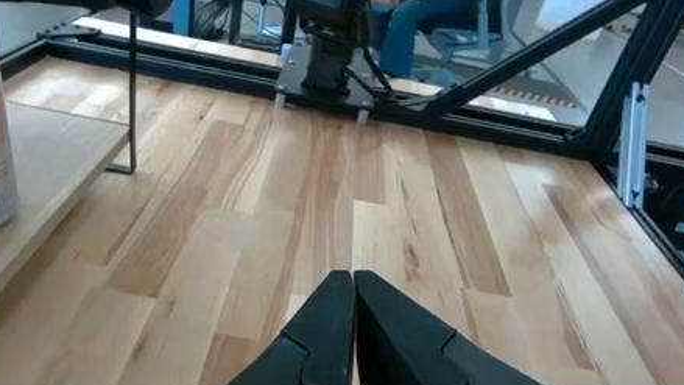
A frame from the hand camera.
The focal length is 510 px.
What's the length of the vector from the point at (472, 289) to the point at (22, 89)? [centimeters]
51.8 centimeters.
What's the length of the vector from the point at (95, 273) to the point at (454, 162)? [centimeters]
41.2 centimeters.
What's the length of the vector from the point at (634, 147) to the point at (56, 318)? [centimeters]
62.8 centimeters.
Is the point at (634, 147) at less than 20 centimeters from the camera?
No.
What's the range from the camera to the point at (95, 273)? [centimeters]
33.6 centimeters.
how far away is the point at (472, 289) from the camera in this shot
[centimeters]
41.0 centimeters.
